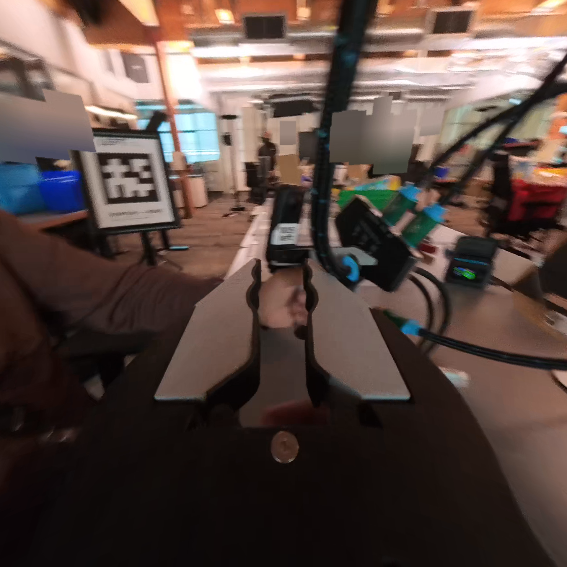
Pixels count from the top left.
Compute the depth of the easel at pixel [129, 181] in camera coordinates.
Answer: 73 cm
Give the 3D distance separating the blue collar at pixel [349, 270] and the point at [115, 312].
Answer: 36 cm
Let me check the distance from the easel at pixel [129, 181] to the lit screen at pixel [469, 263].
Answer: 92 cm
